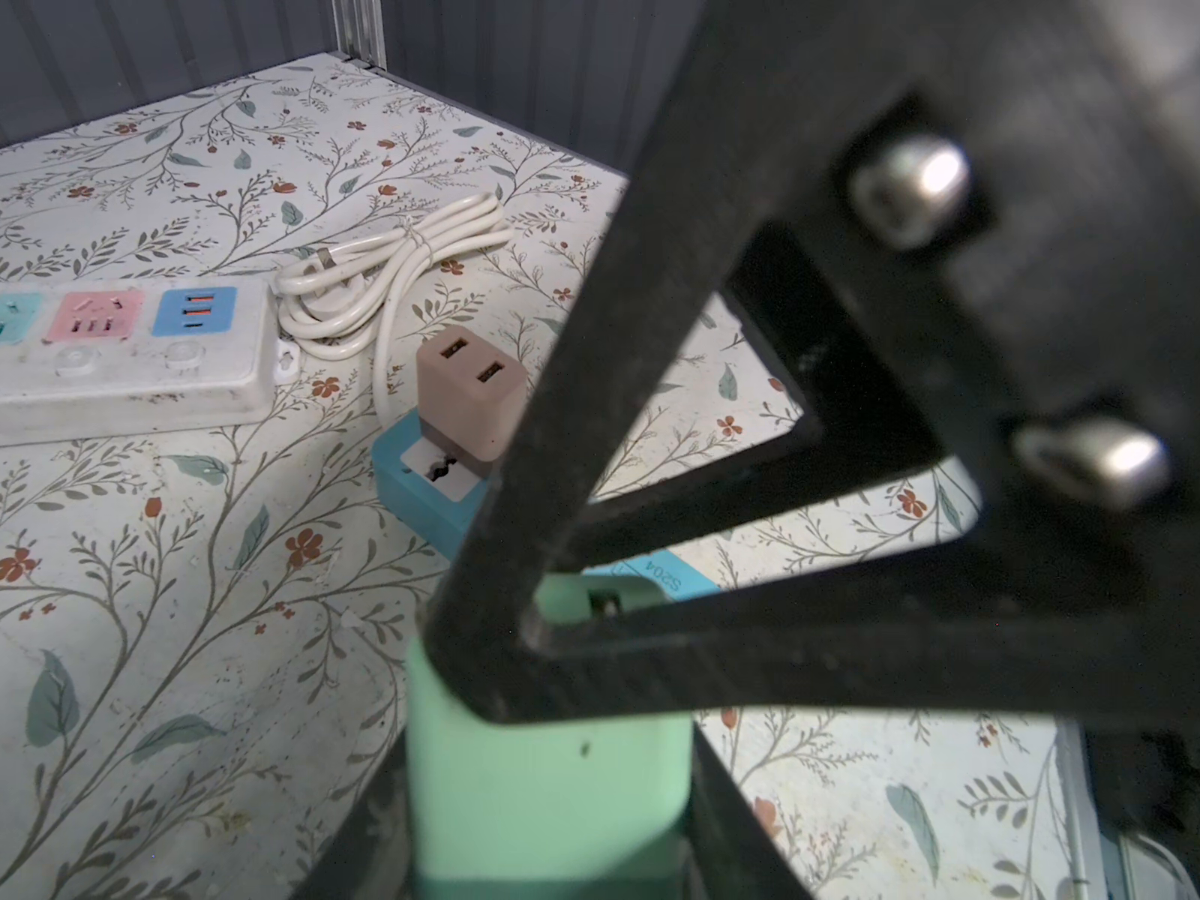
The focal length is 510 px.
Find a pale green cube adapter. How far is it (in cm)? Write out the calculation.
Location: (543, 808)
Endpoints: (409, 769), (689, 769)
Size in pixels = 689 - 409 = 280 px
Real size ≈ 4.1 cm
Depth = focal length * real size / size in pixels = 510 * 4.1 / 280 = 7.5 cm
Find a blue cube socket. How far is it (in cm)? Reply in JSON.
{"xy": [198, 310], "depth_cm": 25.4}
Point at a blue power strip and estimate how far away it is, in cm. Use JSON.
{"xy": [438, 517], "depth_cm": 20.7}
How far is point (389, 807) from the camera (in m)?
0.070
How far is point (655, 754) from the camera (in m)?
0.071
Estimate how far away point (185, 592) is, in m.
0.202
